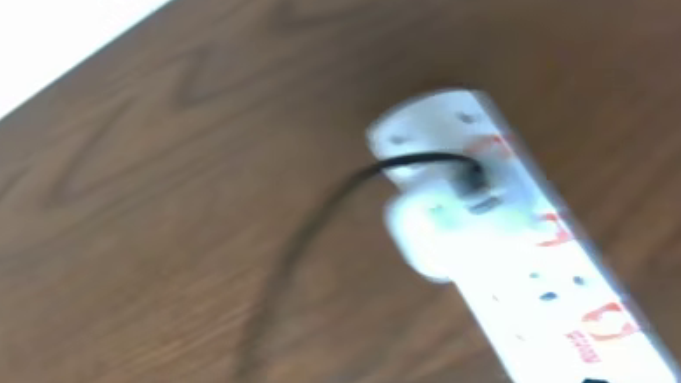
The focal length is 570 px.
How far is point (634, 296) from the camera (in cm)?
29.9
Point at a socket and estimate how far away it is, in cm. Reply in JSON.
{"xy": [502, 243], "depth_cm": 30.1}
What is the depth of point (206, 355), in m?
0.381
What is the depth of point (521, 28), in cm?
35.4
